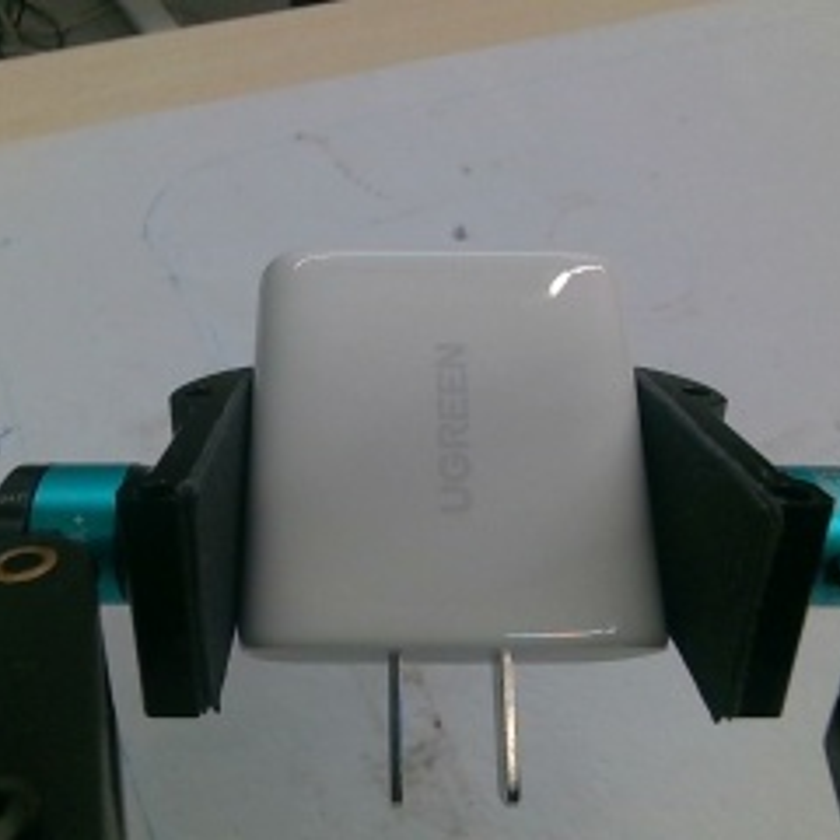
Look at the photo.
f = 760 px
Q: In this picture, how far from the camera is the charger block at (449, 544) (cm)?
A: 8.9 centimeters
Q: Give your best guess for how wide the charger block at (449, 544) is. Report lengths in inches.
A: 1.9 inches
